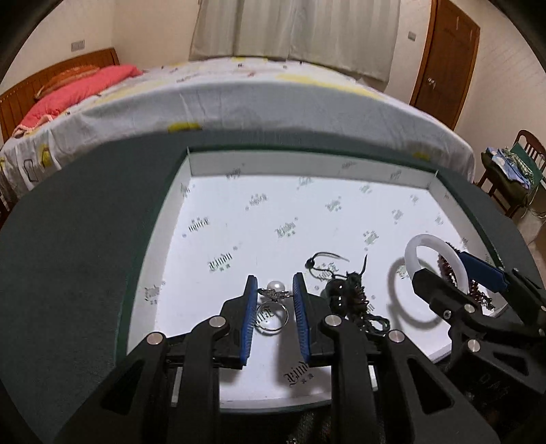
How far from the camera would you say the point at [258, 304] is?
0.124 metres
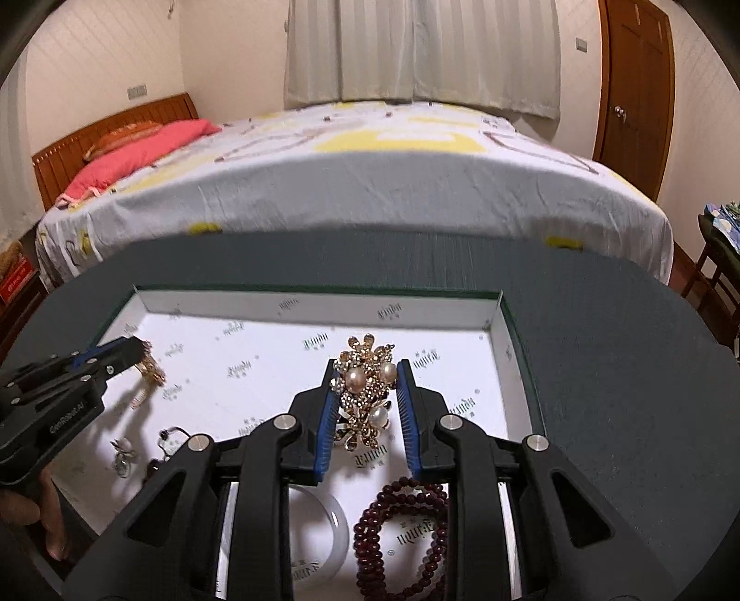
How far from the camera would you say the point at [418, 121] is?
0.629 metres
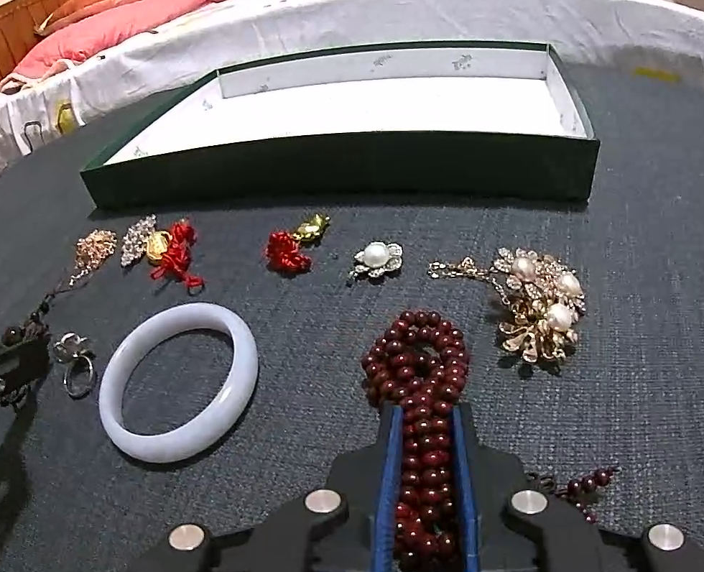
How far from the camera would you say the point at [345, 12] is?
0.541 metres
